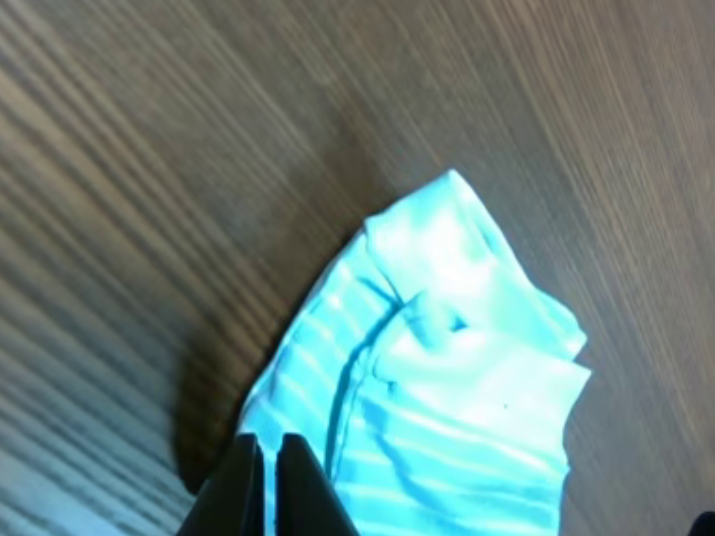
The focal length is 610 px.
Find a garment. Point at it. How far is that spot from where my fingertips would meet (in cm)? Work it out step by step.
Where the fingertips would meet: at (269, 463), depth ≈ 9.5 cm
Garment: at (422, 378), depth ≈ 19.6 cm
Forward = object depth − fingertip depth = 19.6 − 9.5 = 10.1 cm
Right of the fingertips ≈ 4.8 cm
Down from the fingertips ≈ 0.8 cm
Straight-line distance = √(forward² + right² + down²) = √(10.1² + 4.8² + 0.8²) = 11.2 cm
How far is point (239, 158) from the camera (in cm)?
18.8
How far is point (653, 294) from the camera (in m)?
0.31
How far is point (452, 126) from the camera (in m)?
0.22
